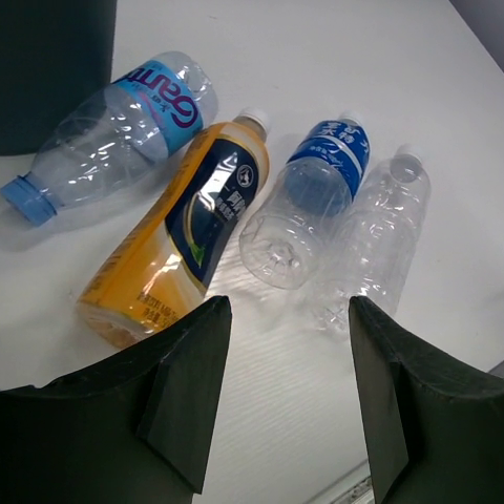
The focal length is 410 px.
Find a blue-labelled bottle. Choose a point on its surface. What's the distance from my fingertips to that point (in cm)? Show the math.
Where the fingertips would meet: pixel (288, 302), depth ≈ 14.9 cm
Blue-labelled bottle: pixel (141, 118), depth ≈ 28.0 cm
Ahead = object depth - fingertip depth = 28.0 - 14.9 = 13.1 cm
Right of the fingertips ≈ -10.6 cm
Down from the fingertips ≈ -11.2 cm
Straight-line distance = √(ahead² + right² + down²) = √(13.1² + (-10.6)² + (-11.2)²) = 20.2 cm
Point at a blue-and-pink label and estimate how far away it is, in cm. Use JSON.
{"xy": [165, 97], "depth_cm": 28.6}
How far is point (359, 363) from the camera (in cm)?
12.4
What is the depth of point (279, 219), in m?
0.279
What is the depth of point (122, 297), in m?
0.219
